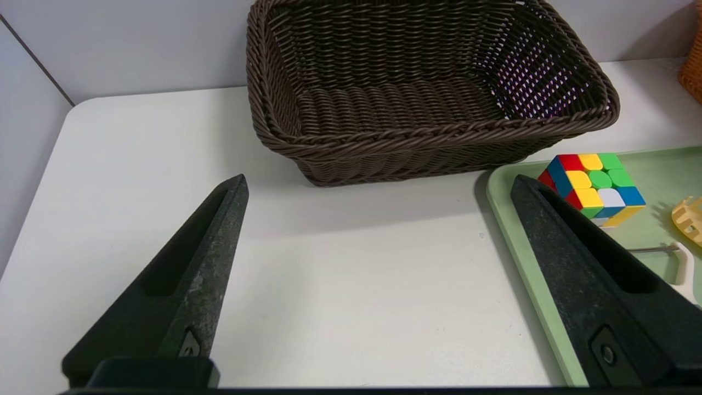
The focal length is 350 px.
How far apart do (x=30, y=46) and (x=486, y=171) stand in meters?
0.478

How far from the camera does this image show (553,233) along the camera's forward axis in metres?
0.096

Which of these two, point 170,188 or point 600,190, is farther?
point 170,188

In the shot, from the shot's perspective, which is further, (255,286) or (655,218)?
(655,218)

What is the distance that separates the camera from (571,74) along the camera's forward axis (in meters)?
0.320

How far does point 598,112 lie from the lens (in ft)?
0.917

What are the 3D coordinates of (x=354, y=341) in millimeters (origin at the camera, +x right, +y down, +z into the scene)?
(5, 113, 272)

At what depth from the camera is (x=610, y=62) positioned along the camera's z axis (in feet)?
1.572

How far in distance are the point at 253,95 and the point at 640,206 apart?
319 millimetres

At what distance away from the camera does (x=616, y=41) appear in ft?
1.486

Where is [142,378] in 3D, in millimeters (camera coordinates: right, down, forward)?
(-34, 30, 57)

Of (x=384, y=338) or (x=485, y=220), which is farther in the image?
(x=485, y=220)

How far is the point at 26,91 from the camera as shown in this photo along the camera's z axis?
349mm

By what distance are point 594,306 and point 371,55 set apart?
0.365 meters

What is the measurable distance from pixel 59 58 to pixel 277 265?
0.321m

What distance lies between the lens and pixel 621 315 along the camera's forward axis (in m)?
0.072

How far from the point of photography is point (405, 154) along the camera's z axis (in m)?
0.293

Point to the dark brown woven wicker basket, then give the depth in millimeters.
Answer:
(427,137), 256 millimeters
